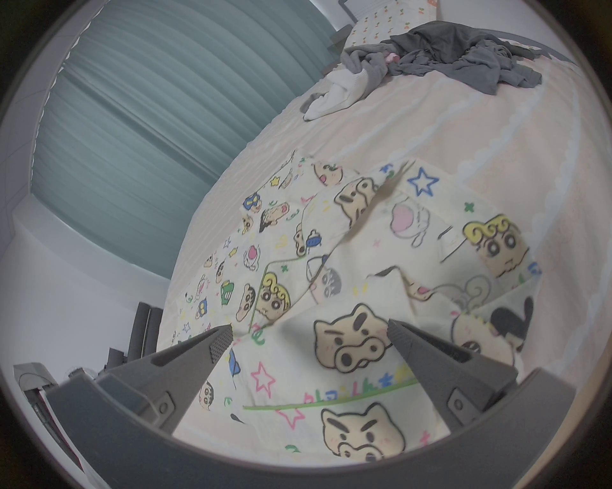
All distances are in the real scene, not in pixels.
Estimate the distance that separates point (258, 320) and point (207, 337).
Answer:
10.2 centimetres.
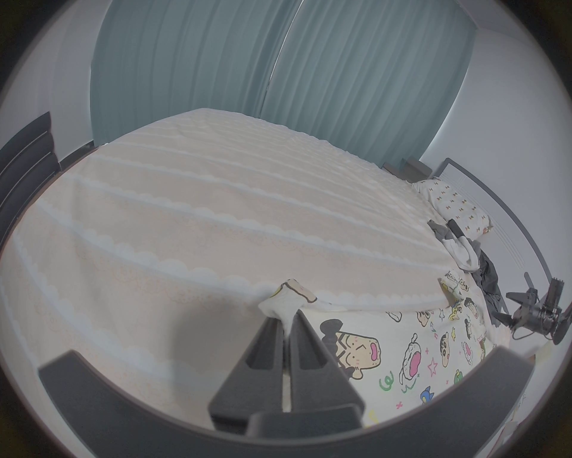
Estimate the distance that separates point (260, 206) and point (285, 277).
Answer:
10.9 centimetres.
